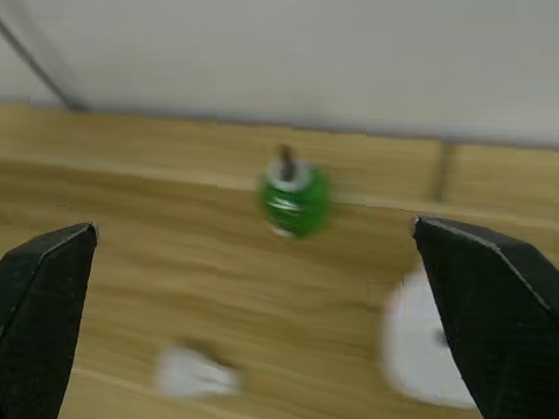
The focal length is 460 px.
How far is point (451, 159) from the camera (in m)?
0.289
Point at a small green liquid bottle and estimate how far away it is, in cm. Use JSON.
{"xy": [293, 193], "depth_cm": 26.6}
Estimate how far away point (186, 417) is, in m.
0.260
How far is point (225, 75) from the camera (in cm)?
31.4
